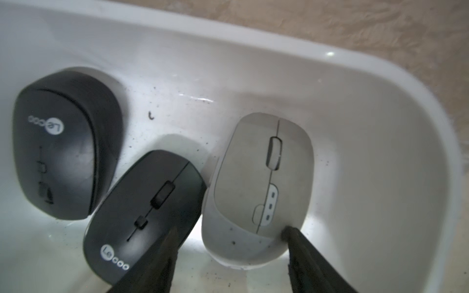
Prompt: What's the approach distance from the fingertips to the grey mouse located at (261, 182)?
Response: Approx. 12 millimetres.

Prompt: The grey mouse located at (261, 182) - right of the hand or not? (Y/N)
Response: Y

